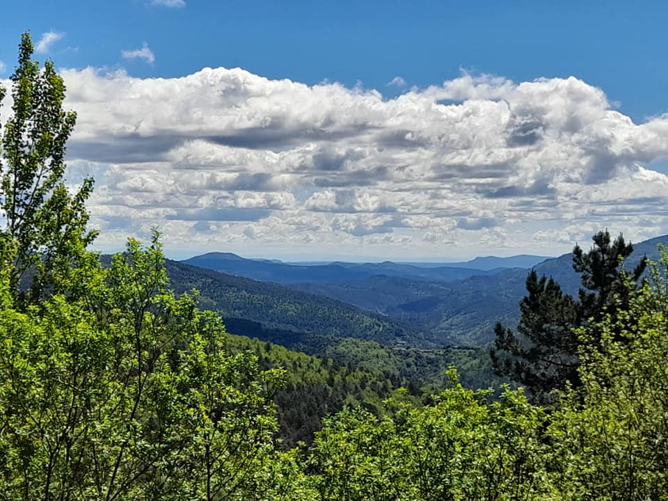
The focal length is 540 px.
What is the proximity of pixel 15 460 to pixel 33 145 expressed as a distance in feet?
48.8

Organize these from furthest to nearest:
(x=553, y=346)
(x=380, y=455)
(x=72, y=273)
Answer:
(x=553, y=346) > (x=380, y=455) > (x=72, y=273)

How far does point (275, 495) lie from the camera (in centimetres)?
1777

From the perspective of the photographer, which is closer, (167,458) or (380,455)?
(167,458)

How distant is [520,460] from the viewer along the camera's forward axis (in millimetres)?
16969

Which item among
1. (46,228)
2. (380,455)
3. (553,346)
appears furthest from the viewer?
(553,346)

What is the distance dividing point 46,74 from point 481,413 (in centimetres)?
2587

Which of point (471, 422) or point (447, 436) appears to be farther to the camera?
point (471, 422)

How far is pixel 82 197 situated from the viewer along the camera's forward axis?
26125 mm

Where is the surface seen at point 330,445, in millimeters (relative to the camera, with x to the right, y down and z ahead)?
(-146, 7433, 20406)

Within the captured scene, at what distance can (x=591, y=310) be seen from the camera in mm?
50844

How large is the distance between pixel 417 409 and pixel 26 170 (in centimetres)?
2079

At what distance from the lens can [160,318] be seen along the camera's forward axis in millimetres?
18203

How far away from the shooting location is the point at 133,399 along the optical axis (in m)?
18.4

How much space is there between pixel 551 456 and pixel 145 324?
1393 cm

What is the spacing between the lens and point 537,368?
55.6 m

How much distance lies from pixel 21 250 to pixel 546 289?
46.9 m

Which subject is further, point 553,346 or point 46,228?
point 553,346

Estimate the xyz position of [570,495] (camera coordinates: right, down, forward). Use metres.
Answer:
(7.23, 7.50, 16.39)

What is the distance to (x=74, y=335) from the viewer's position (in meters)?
15.5

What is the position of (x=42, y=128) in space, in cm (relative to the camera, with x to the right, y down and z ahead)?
(-1382, -580, 2544)

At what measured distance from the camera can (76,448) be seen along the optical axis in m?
16.8

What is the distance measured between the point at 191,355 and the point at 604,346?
2023 cm
